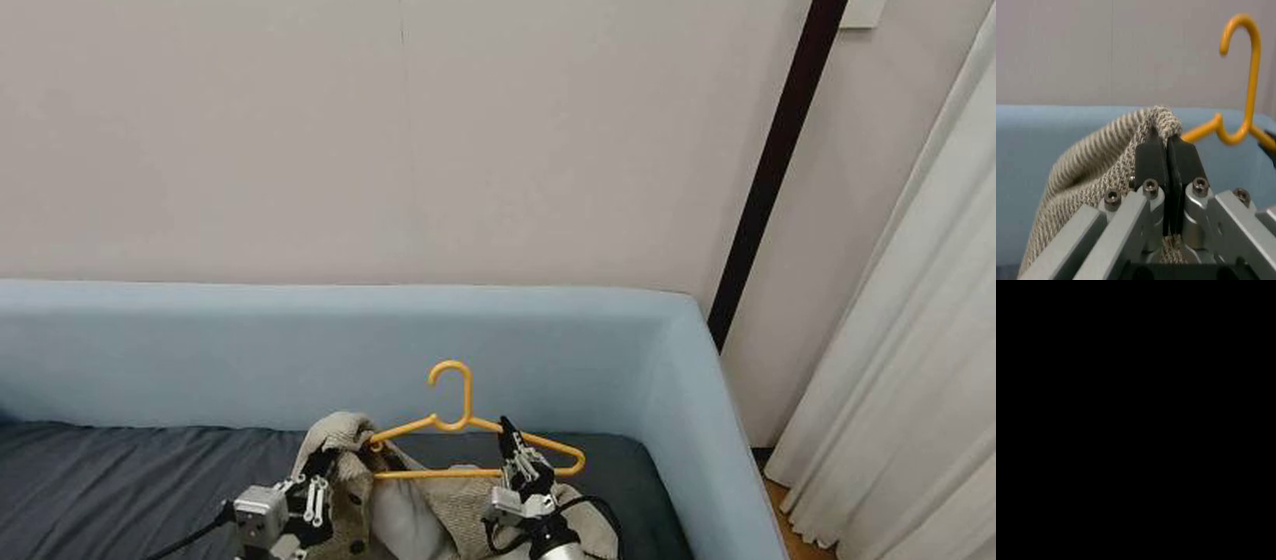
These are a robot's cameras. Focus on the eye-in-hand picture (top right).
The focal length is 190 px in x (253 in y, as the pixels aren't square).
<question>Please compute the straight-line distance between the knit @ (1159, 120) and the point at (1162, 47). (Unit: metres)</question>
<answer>0.643 metres</answer>
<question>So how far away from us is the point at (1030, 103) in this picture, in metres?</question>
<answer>0.686 metres</answer>
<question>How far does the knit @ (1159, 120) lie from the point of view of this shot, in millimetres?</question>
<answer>142 millimetres</answer>
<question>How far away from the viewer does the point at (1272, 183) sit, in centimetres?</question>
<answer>66.2 centimetres</answer>
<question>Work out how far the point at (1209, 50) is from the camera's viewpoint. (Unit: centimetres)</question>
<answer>76.1 centimetres</answer>
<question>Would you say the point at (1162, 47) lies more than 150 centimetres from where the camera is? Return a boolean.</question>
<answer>false</answer>
